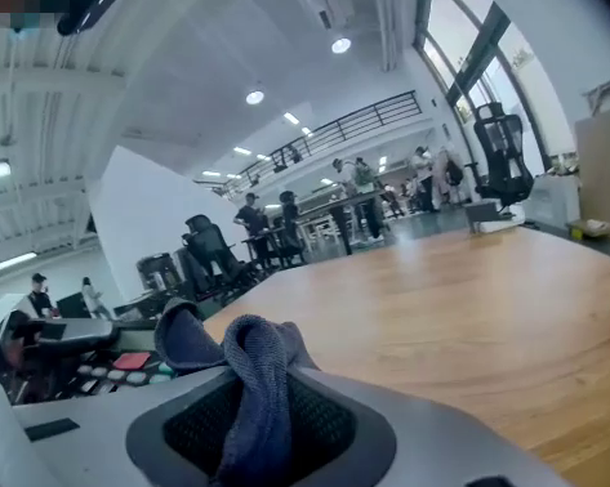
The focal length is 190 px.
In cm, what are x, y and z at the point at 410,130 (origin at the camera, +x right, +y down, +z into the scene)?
(311.5, -328.0, 520.0)

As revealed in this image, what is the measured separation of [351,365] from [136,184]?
4103 mm

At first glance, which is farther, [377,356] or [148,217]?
[148,217]

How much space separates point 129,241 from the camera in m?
2.248

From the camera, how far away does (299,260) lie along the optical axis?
372.6cm

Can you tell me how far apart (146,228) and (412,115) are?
7.115m

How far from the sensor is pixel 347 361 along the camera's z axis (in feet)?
0.746

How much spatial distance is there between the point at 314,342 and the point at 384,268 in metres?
0.343

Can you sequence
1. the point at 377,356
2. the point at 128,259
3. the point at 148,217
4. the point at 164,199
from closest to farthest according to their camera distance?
1. the point at 377,356
2. the point at 128,259
3. the point at 148,217
4. the point at 164,199

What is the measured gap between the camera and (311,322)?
0.363 m

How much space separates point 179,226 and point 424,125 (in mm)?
6804

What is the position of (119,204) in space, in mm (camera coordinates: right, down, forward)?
(-2867, -749, 2243)

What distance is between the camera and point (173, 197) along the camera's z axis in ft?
11.496

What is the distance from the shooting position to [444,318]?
0.249 meters

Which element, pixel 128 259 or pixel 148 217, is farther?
pixel 148 217

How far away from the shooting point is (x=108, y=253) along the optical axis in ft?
6.145

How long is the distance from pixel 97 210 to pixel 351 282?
338.6 cm

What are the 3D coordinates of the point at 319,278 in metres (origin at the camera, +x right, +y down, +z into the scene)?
(0.049, 0.118, 0.653)

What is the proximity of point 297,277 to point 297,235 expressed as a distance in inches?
76.76

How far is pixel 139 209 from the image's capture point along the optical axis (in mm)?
2615

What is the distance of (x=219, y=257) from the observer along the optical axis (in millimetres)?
1916

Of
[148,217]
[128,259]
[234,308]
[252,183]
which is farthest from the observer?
[252,183]

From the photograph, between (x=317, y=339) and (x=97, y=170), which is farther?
(x=97, y=170)
